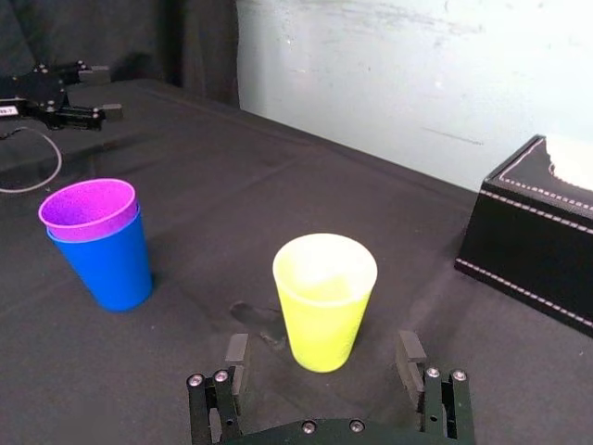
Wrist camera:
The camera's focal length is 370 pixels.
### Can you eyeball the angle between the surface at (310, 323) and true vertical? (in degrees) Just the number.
8

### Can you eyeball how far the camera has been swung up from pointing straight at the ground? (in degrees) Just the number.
54

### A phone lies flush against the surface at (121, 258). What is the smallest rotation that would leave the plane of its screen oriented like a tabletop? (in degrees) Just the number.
82

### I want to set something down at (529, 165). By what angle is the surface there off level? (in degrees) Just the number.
1

